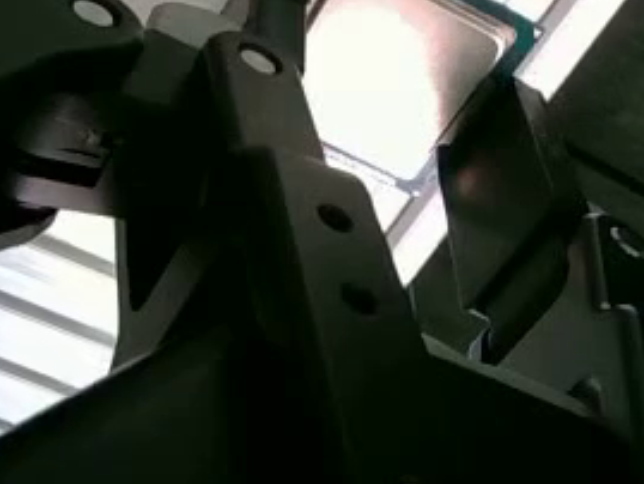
Input: What distance is the cpu at [412, 34] from the camera at? Give it in mm.
Output: About 150 mm.
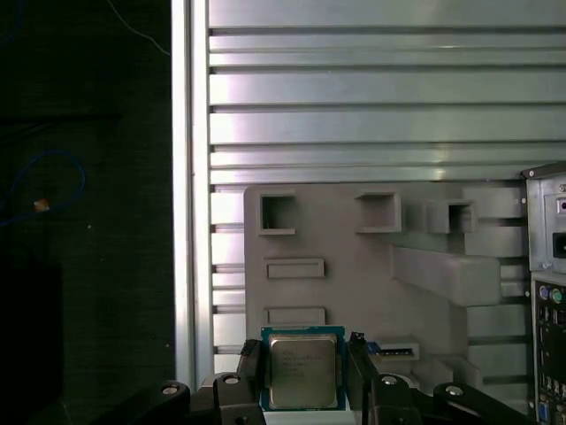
Input: What distance is the tray at [353, 282] from the camera at? Give it in mm.
Output: About 343 mm.
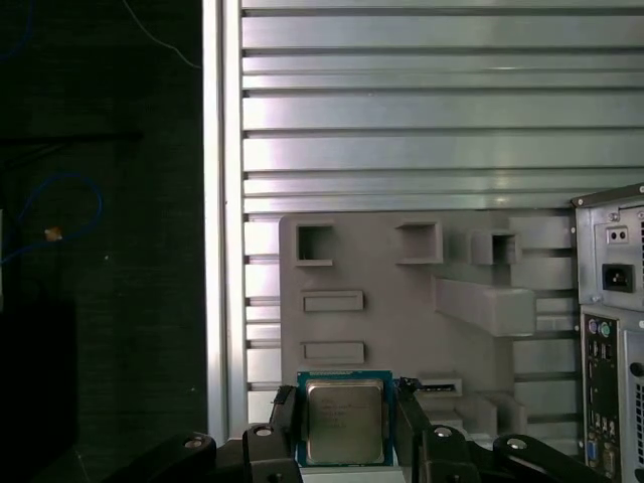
Input: What distance is the grey moulded tray at [403, 312] from the camera at? Give it in mm.
Output: About 373 mm.
